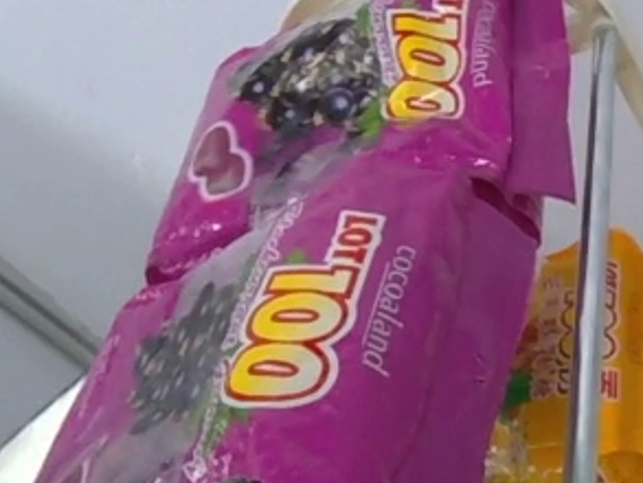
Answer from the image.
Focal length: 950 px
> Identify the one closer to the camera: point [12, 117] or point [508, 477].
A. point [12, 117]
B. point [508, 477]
B
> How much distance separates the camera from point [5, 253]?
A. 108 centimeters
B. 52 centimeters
A
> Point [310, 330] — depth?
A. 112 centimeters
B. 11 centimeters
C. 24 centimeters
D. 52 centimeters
C
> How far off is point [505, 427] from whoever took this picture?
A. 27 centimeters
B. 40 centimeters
B
